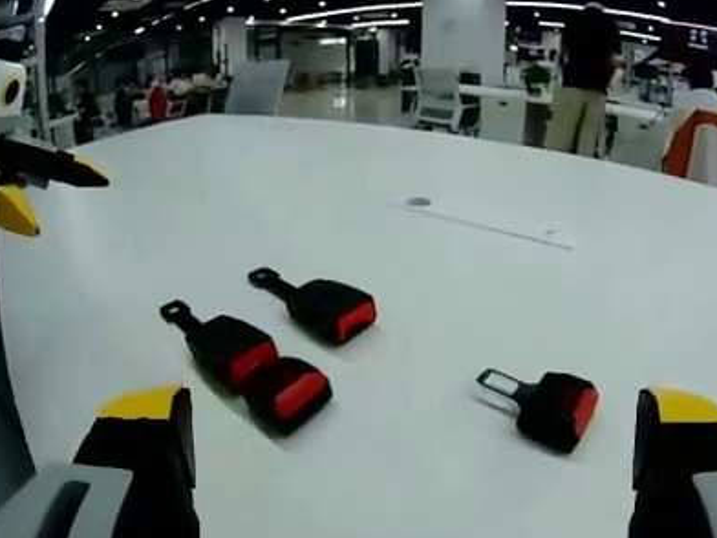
Please tell me the depth of the surface at column 218, row 524 as seen from the camera. Report lengths in millimeters. No need to be exact.
about 180 millimetres
So how far away from us is the surface at column 189, row 134 in this picture? Report lengths in millimeters. No need to be exact.
about 1323 millimetres
Please report the distance between the lens and the surface at column 275, row 191. Report lengths in millimeters. No need to be exact.
about 698 millimetres
what depth is the surface at column 238, row 264 at
Report lengths in millimeters. No need to be exact.
about 460 millimetres
Quick check: how far is the surface at column 224, row 432 from the surface at column 218, row 524? Report lengths in millimeters. No need to be exact.
about 73 millimetres
How much more depth does the surface at column 331, row 52 have than the surface at column 224, row 432? Report lengths in millimeters. No need to be exact.
about 5584 millimetres
please estimate depth for the surface at column 450, row 377
Report lengths in millimeters. No need to be exact.
about 289 millimetres
